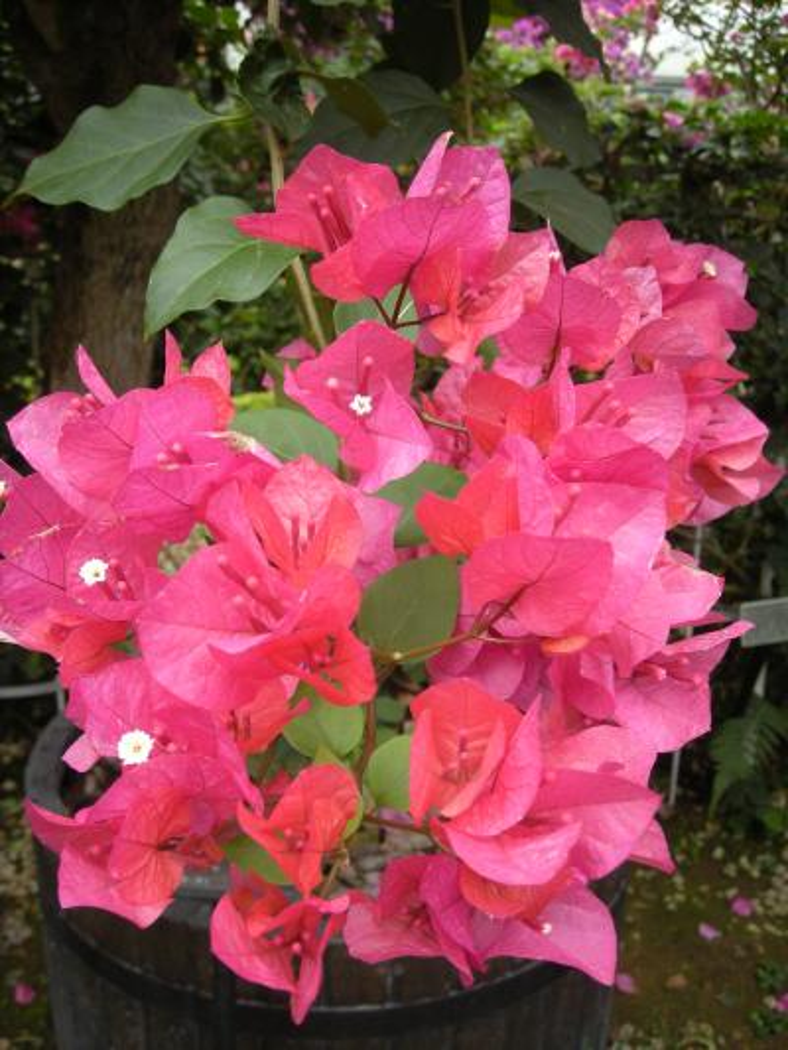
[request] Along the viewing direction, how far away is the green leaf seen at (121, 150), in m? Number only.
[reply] 0.934
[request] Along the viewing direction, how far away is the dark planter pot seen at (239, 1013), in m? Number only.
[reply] 1.147
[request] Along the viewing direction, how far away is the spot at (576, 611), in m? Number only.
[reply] 0.675
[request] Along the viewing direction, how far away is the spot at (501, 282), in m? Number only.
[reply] 0.752
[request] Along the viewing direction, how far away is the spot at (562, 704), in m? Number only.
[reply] 0.719
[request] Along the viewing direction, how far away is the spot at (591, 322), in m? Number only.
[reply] 0.766
